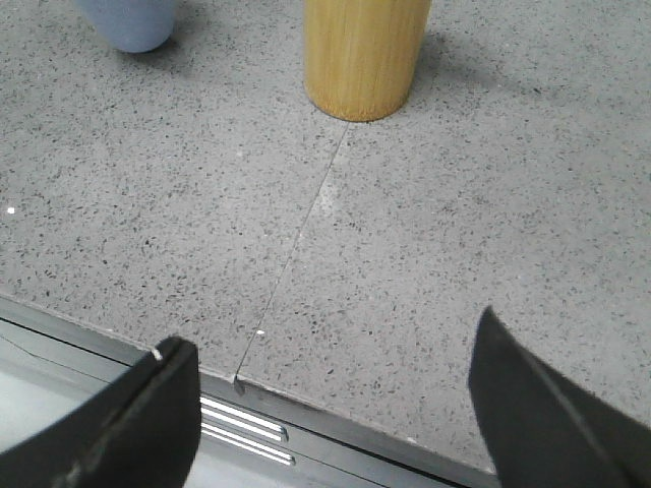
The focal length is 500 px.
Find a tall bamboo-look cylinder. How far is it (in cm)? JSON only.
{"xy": [362, 43], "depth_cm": 30.3}
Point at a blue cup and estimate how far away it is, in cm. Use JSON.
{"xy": [134, 25], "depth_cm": 35.1}
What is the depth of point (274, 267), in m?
0.302
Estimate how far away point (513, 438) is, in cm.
9.3
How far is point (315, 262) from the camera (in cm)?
30.4
